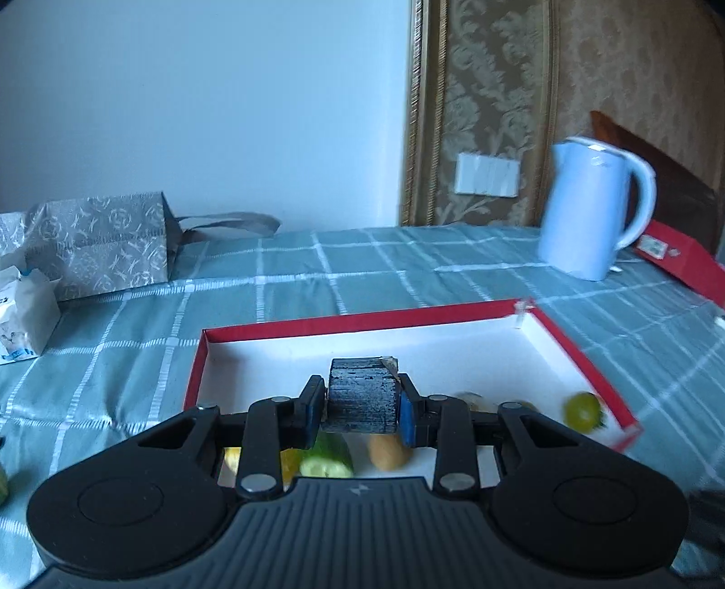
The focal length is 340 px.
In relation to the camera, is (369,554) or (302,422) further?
(302,422)

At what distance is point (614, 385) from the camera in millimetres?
267

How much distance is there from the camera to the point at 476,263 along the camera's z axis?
495 mm

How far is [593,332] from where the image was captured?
1.145 ft

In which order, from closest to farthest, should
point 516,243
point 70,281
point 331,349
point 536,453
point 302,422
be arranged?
point 536,453, point 302,422, point 331,349, point 70,281, point 516,243

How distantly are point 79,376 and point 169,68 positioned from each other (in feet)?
1.869

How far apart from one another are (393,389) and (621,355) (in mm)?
345

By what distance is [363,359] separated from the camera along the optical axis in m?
0.143

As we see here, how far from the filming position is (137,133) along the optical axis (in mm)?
500

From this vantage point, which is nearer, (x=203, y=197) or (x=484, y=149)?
(x=203, y=197)

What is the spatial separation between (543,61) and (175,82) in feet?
2.709

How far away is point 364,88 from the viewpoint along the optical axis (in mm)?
582

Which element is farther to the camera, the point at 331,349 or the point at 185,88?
the point at 185,88

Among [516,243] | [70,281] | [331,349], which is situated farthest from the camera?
[516,243]

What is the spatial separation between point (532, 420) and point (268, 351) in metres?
0.236

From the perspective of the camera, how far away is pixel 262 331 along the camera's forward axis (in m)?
0.278

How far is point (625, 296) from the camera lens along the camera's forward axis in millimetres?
440

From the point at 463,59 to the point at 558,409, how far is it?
2.190 ft

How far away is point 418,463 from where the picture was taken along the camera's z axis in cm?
20.4

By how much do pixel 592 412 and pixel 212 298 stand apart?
0.394m

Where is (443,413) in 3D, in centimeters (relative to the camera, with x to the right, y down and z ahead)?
(2.4, 3.2, 9.1)

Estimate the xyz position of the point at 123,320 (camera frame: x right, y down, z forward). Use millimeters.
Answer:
(-267, 21, 316)

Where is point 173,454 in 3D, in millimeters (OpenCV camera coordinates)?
(-42, 34, 63)
